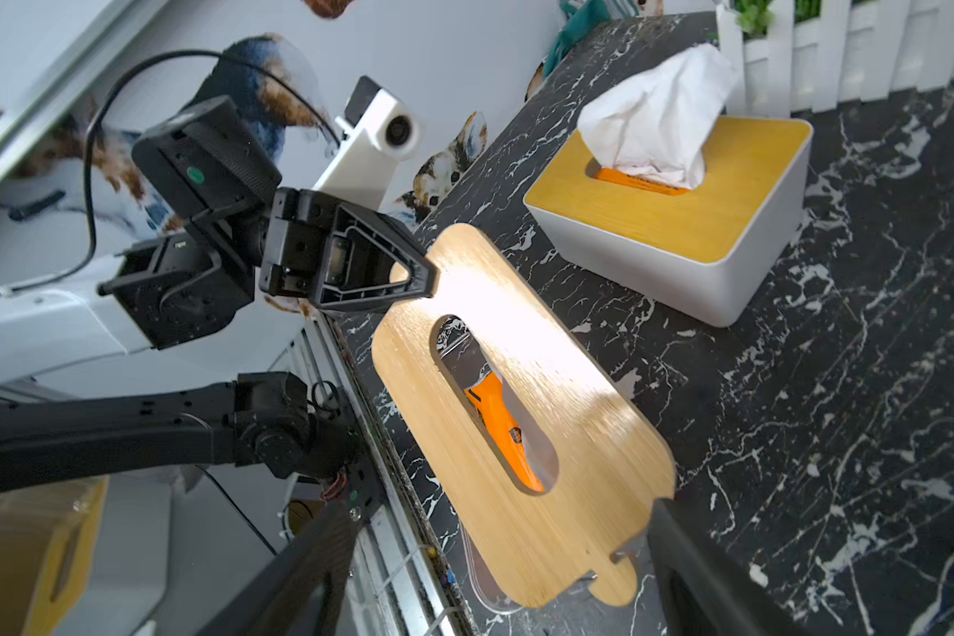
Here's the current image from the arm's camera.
> To spot the box @ (692, 249) near the beginning of an edge-to-edge sweep of the photo, should the sweep begin at the left or right edge?
right
> Rotating the image by a half turn, which half holds the tissue paper @ (647, 125), right or left?
left
> Which side of the frame, right or left, holds the box @ (692, 249)?
right
